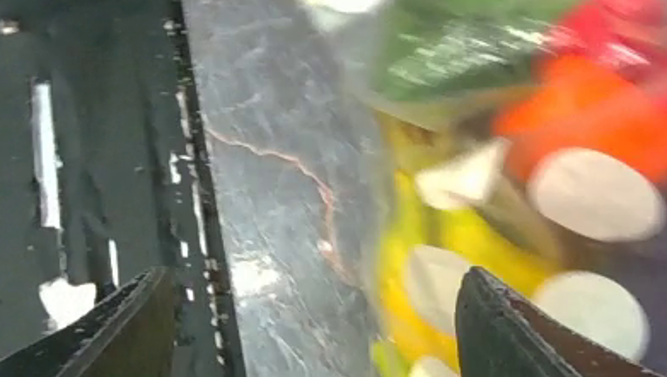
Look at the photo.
Based on this photo, what's the distance between the point at (256, 118) and the point at (353, 197)? (Unit: m) Digits only.
Answer:
0.058
how far away is the point at (353, 197) from the camera in this shot
(Unit: m) Digits only.
Answer:
0.335
Now find how far the point at (74, 173) is from the point at (255, 331). (Unit: m) Digits only.
Answer:
0.105
Is the point at (74, 173) in excess of 0.4 metres from the lens? Return a boolean.
Answer:
False
what depth is the point at (505, 367) at
(Unit: m) Digits only.
Answer:
0.108
